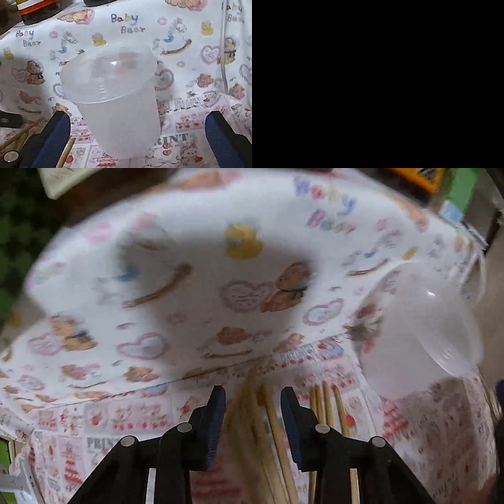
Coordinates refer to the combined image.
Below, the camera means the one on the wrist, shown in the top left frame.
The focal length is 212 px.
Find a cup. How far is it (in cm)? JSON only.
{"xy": [117, 100], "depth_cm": 17.2}
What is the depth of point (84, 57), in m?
0.241
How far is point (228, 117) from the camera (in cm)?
21.8
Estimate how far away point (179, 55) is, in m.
0.261
